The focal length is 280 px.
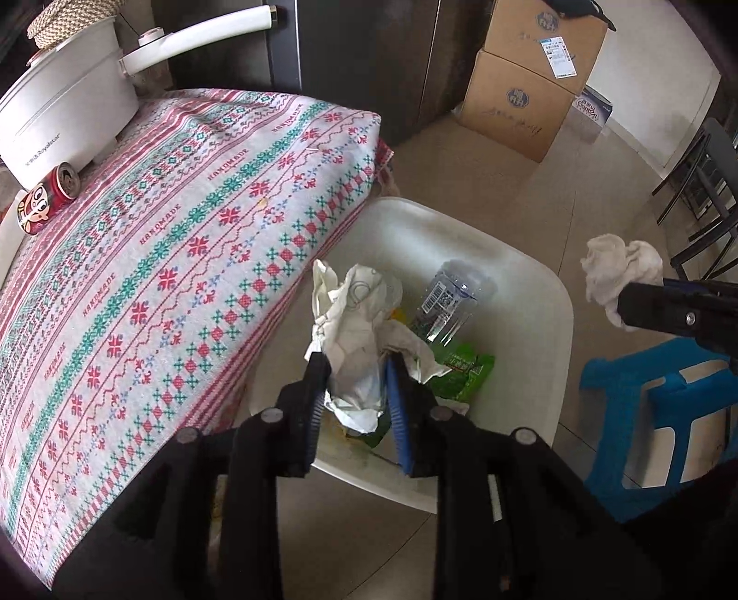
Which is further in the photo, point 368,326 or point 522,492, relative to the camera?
point 368,326

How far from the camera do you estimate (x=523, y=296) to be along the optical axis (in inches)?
10.04

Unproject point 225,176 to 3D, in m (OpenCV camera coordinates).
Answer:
(-0.099, -0.087, 0.186)

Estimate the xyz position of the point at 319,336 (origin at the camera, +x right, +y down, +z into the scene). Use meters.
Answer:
(-0.016, 0.020, 0.121)

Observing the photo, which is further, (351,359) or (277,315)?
(277,315)

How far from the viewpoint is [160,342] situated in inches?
5.10

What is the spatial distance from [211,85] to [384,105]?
15.23 inches

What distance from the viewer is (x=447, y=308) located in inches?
9.88

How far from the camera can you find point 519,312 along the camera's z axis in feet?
0.89

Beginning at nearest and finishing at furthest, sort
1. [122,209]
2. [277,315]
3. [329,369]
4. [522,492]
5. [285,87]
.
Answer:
1. [522,492]
2. [329,369]
3. [277,315]
4. [122,209]
5. [285,87]

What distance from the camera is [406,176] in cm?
65.4

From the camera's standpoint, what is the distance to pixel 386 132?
0.60 metres

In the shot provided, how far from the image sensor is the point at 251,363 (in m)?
0.14

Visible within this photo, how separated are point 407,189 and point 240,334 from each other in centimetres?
59.0

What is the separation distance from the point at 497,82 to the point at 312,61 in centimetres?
66.3

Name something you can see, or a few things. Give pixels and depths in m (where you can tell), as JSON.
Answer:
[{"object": "white pot", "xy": [60, 116]}, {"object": "red can", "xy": [46, 199]}, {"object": "green packet", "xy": [461, 374], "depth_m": 0.318}, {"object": "crumpled white paper wad", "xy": [355, 323], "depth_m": 0.117}, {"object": "blue stool", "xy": [660, 416]}, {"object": "white trash bin", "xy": [540, 369], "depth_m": 0.214}]

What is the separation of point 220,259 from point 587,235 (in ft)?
3.03

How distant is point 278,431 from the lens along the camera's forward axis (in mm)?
71
